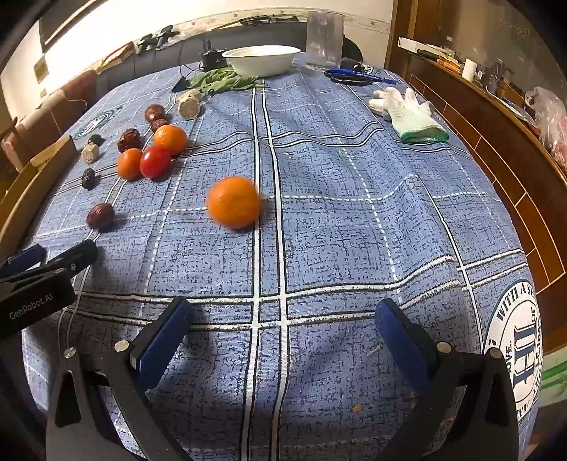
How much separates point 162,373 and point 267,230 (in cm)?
9.9

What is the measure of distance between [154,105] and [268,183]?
9.06 inches

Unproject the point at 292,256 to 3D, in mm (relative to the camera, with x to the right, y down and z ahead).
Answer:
(7, 12, 125)

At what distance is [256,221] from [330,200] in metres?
0.05

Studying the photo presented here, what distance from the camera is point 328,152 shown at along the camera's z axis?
0.581ft

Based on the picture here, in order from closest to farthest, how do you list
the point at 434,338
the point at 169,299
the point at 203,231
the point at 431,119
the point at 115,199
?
the point at 434,338 < the point at 169,299 < the point at 203,231 < the point at 115,199 < the point at 431,119

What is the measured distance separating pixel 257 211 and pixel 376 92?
28.7 cm

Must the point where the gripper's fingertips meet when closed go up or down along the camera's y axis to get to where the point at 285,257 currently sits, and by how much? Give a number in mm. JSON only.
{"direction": "up", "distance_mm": 24}

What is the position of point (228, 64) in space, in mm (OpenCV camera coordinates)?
(-126, -407, 385)

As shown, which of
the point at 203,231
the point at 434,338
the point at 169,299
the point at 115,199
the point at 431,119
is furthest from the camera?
the point at 431,119

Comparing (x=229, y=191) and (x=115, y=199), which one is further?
(x=115, y=199)

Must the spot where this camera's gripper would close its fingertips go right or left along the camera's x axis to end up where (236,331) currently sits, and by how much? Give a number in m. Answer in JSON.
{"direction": "left", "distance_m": 0.024}

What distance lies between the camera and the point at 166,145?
0.17m

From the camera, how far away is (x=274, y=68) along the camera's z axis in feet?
0.97

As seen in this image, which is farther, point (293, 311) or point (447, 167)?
point (447, 167)

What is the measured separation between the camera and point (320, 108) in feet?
0.75

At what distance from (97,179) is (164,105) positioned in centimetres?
18.0

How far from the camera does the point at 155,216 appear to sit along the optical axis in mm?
143

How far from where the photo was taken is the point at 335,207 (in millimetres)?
146

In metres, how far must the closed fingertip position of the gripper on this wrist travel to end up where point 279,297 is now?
0.02

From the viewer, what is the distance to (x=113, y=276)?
11.6 centimetres

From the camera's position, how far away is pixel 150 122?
0.709 ft

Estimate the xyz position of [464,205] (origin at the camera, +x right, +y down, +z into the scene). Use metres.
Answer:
(0.161, -0.027, 0.141)

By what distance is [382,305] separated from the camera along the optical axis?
0.315 feet

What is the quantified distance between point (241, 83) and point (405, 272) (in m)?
0.34

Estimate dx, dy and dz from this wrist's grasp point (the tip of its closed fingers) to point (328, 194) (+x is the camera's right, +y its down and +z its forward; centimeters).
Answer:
(3.2, -6.7, 2.3)

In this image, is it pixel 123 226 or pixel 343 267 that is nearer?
pixel 343 267
